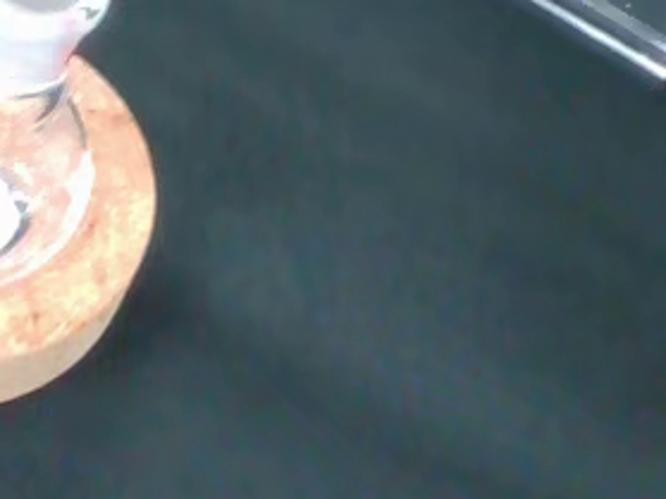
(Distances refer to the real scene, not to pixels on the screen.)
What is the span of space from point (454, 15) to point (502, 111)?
0.102 ft

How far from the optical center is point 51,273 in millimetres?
293

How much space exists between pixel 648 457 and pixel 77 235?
0.150 m

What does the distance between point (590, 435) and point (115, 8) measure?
156mm

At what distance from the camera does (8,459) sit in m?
0.303

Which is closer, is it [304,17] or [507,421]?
[507,421]

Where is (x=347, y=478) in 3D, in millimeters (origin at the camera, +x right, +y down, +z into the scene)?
(3, 51, 326)

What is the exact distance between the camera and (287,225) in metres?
0.349

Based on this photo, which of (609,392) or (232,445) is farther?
(609,392)

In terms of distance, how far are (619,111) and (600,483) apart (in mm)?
109

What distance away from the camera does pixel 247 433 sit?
0.323 metres

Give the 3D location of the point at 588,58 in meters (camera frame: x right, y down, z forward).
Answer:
(0.072, -0.054, 0.405)

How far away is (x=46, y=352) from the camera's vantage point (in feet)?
0.963

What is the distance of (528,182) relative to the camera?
37.9 cm

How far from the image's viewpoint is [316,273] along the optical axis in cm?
34.6

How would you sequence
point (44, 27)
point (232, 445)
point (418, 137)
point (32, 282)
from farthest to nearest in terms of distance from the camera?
point (418, 137), point (232, 445), point (32, 282), point (44, 27)

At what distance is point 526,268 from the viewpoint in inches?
14.45

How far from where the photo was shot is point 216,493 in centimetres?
31.5

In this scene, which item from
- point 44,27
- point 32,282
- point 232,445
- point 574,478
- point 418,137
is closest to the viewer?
point 44,27

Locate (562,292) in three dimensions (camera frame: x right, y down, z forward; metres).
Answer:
(0.058, 0.011, 0.368)

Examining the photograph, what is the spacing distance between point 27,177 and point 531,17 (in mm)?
173

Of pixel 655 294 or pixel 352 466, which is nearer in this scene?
pixel 352 466

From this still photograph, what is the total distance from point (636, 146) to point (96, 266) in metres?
0.167
